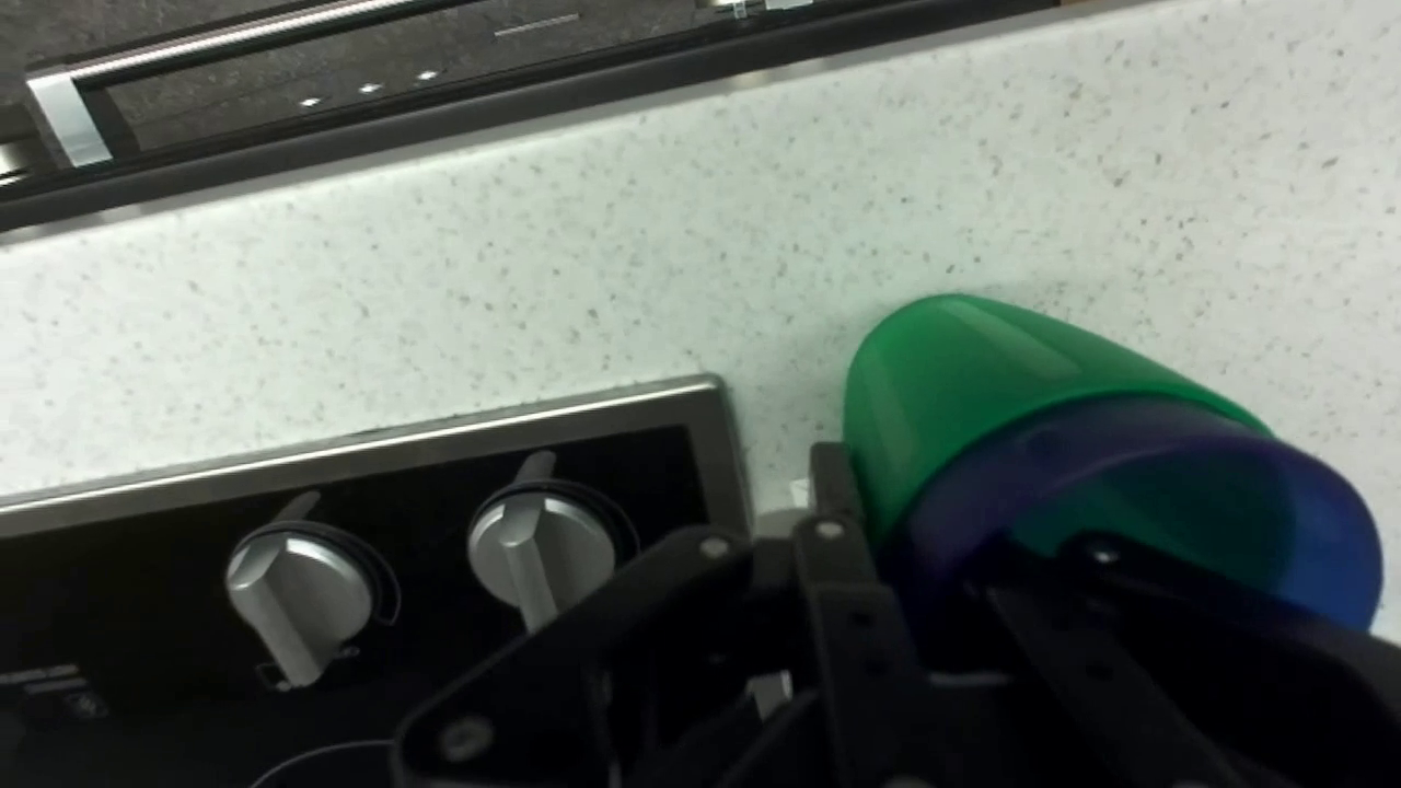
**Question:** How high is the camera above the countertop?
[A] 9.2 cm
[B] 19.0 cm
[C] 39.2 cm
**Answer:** [B]

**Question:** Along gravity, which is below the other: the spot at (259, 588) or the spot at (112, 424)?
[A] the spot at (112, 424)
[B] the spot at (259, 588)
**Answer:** [A]

